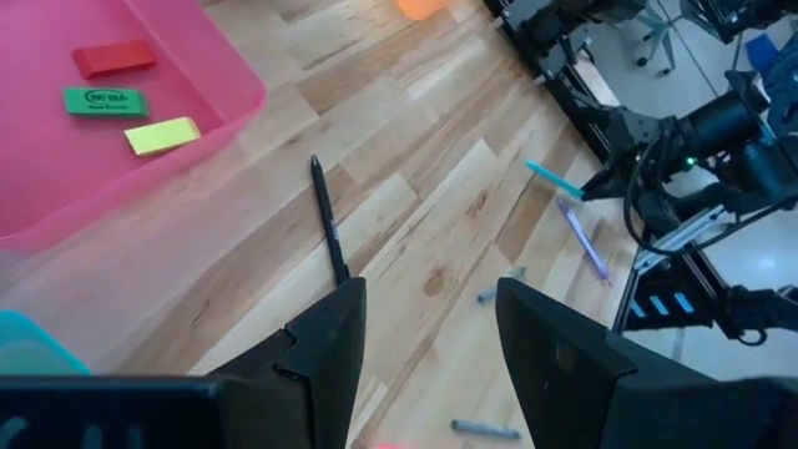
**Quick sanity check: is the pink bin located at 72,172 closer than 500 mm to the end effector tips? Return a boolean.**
True

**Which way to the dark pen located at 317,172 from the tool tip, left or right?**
left

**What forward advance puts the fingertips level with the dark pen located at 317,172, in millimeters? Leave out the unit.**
266

